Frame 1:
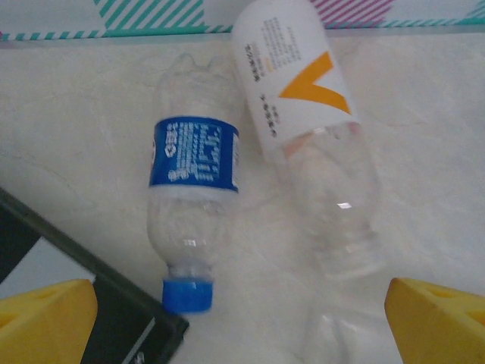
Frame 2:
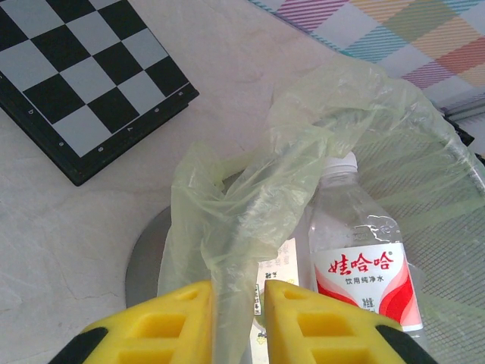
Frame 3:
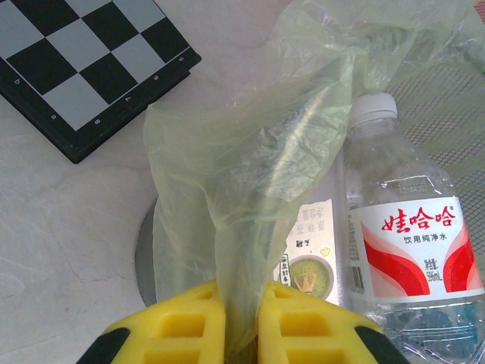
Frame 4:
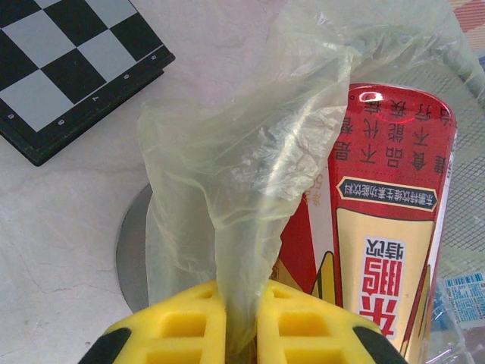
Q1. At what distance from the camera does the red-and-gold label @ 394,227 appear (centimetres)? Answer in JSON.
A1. {"value_cm": 10.0}

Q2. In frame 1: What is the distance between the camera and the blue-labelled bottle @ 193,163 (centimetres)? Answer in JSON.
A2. {"value_cm": 17.0}

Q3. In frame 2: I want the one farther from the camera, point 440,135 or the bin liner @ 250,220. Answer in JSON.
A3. {"value": "point 440,135"}

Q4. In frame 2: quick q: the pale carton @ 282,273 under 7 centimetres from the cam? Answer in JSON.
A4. {"value": false}

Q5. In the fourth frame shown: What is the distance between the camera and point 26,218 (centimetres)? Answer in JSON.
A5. {"value_cm": 28.1}

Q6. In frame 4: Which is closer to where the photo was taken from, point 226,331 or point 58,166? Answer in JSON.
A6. {"value": "point 226,331"}

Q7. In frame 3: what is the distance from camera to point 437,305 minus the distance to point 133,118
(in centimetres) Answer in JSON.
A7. {"value_cm": -19.5}

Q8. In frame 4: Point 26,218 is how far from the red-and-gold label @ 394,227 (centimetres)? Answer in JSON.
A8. {"value_cm": 31.3}

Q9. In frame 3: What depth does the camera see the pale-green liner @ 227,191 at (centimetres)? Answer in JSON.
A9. {"value_cm": 8.6}

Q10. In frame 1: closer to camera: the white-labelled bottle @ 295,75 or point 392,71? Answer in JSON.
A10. {"value": "white-labelled bottle @ 295,75"}

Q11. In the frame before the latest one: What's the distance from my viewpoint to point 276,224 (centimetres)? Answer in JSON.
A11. {"value_cm": 8.0}

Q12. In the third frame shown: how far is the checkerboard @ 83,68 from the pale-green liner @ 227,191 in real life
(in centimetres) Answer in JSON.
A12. {"value_cm": 27.3}

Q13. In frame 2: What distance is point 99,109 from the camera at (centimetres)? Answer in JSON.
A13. {"value_cm": 31.9}

